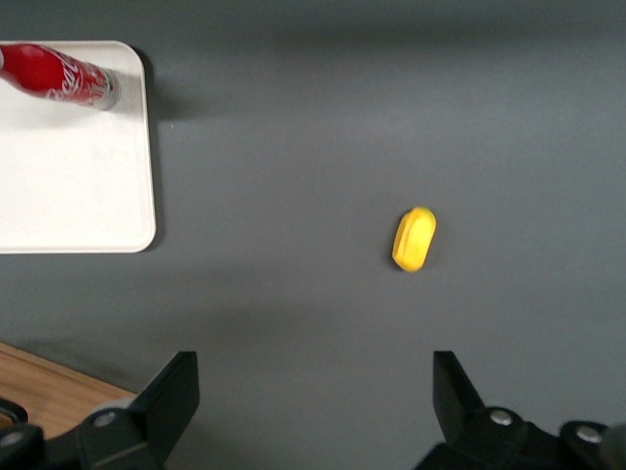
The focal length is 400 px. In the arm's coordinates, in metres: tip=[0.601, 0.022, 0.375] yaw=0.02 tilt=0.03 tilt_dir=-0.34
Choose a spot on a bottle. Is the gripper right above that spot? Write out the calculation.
Bottle: pixel (42, 71)
Spot straight below the gripper: (323, 223)
Gap right in the picture ~ -0.258 m
Gap up in the picture ~ 0.168 m
Picture right, in the arm's axes = (cos(yaw), sin(yaw)) = (cos(0.02), sin(0.02)) = (1.000, 0.020)
Picture up, in the arm's axes = (-sin(yaw), cos(yaw)) = (-0.020, 1.000)
Move = gap right * picture right + gap up * picture up = -0.258 * (1.000, 0.020) + 0.168 * (-0.020, 1.000) = (-0.261, 0.163) m
New position = tip + move = (0.601, 0.022) + (-0.261, 0.163) = (0.340, 0.185) m
Length of the move = sqrt((-0.261)**2 + 0.163**2) = 0.308 m
Lined up (within 0.02 m)? 0.308 >= 0.02, so no
